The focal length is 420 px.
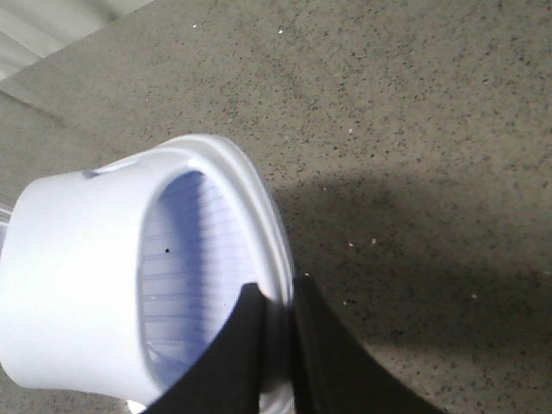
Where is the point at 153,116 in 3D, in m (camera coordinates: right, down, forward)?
(-0.139, -0.090, 0.471)

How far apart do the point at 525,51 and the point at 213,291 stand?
238 millimetres

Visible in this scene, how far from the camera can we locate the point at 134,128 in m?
0.485

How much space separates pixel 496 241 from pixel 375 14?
20.8cm

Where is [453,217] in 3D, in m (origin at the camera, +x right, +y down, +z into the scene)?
(0.100, 0.011, 0.245)

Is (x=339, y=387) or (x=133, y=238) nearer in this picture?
(x=339, y=387)

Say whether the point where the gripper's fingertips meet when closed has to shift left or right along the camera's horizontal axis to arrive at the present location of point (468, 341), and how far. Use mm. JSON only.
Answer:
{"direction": "right", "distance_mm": 96}

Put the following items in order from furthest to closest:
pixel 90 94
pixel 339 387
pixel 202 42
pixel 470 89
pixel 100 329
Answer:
pixel 90 94 → pixel 202 42 → pixel 470 89 → pixel 100 329 → pixel 339 387

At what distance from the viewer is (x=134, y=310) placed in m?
0.113

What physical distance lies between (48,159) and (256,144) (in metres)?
0.368

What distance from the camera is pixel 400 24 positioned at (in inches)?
12.66

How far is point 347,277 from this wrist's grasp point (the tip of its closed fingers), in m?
0.158

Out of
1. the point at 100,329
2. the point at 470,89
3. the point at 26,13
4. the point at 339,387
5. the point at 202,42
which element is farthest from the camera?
the point at 26,13

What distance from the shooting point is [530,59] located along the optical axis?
0.836ft

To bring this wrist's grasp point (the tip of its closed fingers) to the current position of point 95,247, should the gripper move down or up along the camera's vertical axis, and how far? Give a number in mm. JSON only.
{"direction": "up", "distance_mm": 18}

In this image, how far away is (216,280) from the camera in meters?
0.148

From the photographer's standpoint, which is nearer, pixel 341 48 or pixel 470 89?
pixel 470 89

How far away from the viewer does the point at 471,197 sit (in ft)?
0.800

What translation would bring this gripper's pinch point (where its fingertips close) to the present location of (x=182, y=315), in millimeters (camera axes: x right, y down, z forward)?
(-35, 10, 32)

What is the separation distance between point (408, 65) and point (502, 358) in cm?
19.9

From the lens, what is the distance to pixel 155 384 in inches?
4.57

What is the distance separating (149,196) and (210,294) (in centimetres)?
4.5

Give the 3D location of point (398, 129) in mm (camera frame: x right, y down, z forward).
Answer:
(81, -47, 288)

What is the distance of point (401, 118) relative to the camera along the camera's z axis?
11.41 inches

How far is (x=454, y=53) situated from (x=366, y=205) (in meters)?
0.119

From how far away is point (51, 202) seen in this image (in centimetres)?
13.7

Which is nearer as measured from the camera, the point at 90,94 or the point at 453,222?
the point at 453,222
